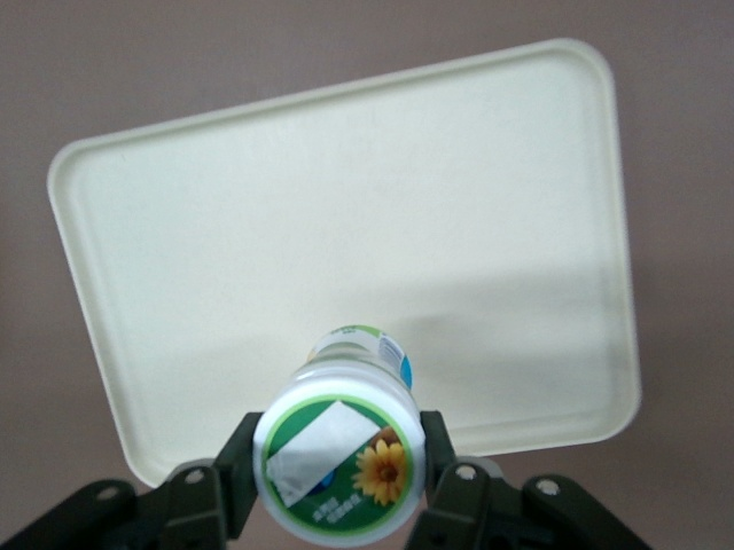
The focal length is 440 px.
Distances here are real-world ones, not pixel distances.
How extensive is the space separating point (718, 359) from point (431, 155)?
0.249 m

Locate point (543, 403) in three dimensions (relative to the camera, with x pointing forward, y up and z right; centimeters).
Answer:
(32.4, -9.5, 12.6)

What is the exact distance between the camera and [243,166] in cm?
31.6

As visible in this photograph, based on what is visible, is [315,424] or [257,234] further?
[257,234]

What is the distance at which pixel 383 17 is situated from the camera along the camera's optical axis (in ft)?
0.957

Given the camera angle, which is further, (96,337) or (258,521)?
(258,521)

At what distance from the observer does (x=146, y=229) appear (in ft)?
1.082

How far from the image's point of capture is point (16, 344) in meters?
0.356

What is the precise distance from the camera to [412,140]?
0.303 meters

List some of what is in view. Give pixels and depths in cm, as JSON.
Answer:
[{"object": "green gum", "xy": [336, 464], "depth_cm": 13.2}, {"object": "tray", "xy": [482, 206], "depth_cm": 30.6}]

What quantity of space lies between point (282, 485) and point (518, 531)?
0.233 feet

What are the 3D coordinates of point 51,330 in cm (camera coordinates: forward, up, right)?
(35.1, -4.4, -25.8)

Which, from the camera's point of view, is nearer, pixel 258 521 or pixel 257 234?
pixel 257 234

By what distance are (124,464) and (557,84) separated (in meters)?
0.440

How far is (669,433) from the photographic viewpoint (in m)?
0.322

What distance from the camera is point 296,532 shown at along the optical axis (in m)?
0.134

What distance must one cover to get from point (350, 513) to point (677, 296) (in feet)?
0.933

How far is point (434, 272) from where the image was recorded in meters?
0.316
